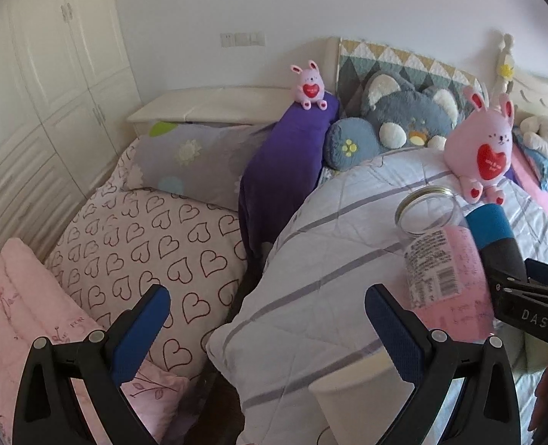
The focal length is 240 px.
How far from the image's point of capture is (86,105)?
39.90 inches

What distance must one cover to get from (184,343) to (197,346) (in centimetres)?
3.6

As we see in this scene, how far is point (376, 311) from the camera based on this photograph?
0.097 metres

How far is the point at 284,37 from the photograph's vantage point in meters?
0.874

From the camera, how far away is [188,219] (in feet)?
2.607

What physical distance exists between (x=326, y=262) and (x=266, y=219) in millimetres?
389

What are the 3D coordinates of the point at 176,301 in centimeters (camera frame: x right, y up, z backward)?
(-27.9, -22.8, -61.0)

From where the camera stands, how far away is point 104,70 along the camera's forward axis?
1.026 meters

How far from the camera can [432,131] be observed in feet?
2.053

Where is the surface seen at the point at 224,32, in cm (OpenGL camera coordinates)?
(-25.1, 100.3, -92.4)

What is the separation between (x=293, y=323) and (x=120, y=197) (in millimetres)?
1044

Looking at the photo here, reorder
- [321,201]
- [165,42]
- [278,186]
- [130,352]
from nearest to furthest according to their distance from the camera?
1. [130,352]
2. [321,201]
3. [278,186]
4. [165,42]

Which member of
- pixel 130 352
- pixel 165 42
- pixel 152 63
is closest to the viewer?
pixel 130 352

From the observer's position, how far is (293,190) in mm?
532

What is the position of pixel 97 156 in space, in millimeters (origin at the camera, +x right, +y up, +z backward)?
(-1215, 451, -1240)

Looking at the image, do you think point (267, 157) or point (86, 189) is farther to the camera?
point (86, 189)

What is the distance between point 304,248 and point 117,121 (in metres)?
1.749

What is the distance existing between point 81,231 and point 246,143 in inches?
32.62

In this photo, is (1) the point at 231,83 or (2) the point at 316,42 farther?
(1) the point at 231,83

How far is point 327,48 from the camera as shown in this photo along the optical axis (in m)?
0.756

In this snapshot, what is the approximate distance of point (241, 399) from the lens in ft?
0.487

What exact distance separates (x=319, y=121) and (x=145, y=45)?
137.3 centimetres

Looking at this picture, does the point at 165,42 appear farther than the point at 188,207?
Yes
